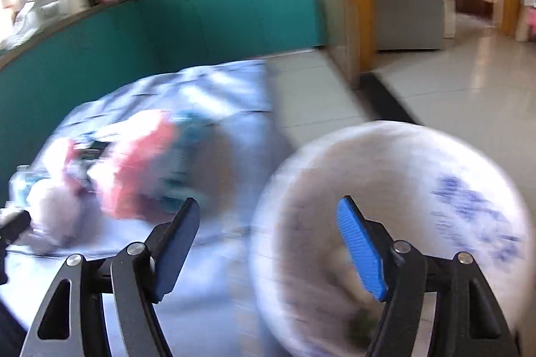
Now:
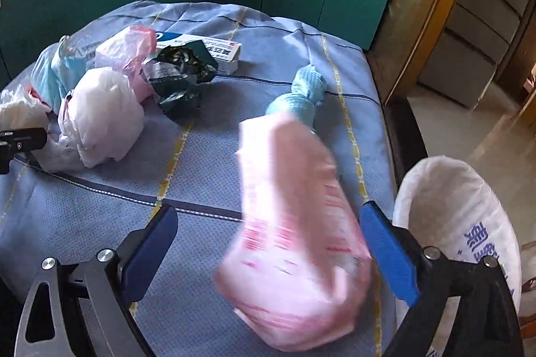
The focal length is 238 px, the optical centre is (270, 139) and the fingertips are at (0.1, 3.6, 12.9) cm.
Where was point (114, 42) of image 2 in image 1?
[49, 158]
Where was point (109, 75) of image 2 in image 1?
[46, 184]
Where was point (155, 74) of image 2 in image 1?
[76, 173]
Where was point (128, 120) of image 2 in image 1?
[67, 209]
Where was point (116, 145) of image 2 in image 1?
[66, 226]
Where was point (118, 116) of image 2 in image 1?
[59, 208]
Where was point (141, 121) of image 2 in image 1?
[77, 207]
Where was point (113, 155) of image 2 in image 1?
[65, 233]
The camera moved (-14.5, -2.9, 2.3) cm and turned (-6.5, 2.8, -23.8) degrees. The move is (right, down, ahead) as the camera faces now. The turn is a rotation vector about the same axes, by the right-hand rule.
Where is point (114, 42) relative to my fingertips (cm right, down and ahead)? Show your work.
Same point in image 1: (49, 158)
Lens distortion: too large to triangulate
Estimated depth ≈ 17.3 cm
Right of the camera ≈ -14.6 cm
Down from the camera ≈ -9.1 cm
Offset = (right, down, depth) − fingertips = (-14.6, -9.1, 17.3) − (0.1, 3.6, 12.9) = (-14.7, -12.7, 4.4) cm
Would the fingertips close on that exact spot? no
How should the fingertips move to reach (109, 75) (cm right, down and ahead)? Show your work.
Same point in image 1: (46, 184)
Lens distortion: too large to triangulate
Estimated depth ≈ 13.9 cm
Right of the camera ≈ -11.7 cm
Down from the camera ≈ -4.7 cm
Offset = (right, down, depth) − fingertips = (-11.7, -4.7, 13.9) − (0.1, 3.6, 12.9) = (-11.8, -8.3, 1.0) cm
Would the fingertips close on that exact spot? no
